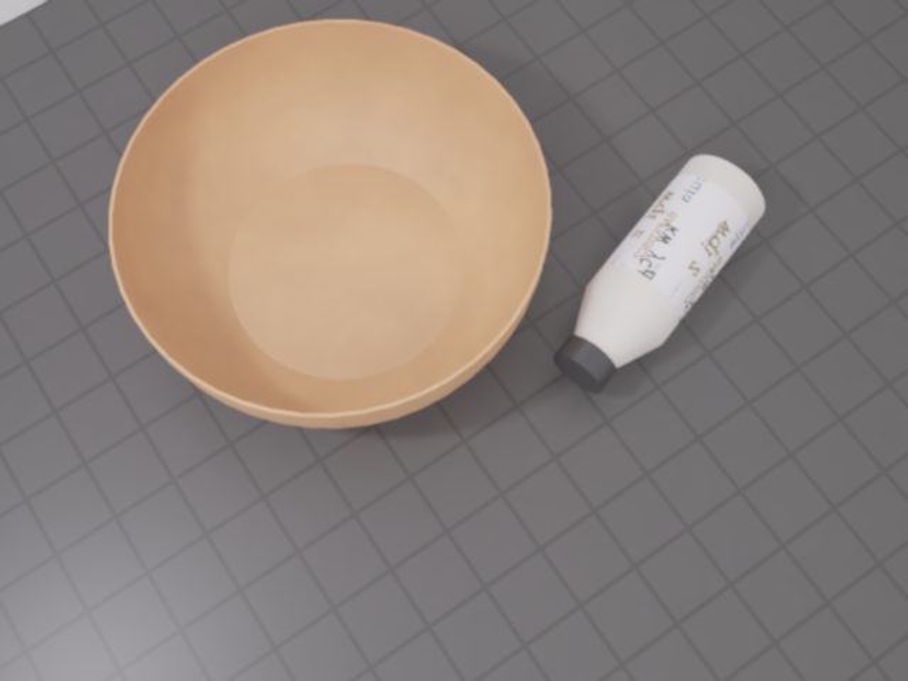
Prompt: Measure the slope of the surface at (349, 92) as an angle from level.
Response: 56 deg

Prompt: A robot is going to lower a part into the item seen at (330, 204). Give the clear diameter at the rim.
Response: 8 inches

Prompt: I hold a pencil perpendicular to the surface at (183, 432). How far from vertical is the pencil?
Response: 0 deg

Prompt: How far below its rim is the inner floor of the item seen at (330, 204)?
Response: 3 inches

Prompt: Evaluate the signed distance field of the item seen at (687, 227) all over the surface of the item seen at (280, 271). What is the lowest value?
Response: 1 inch

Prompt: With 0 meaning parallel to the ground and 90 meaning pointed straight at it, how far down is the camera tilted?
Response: 70 deg

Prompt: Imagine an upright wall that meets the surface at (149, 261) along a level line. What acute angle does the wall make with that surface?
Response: 25 deg

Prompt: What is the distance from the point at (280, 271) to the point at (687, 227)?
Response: 9 inches

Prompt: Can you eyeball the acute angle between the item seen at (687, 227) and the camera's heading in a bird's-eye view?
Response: 40 deg

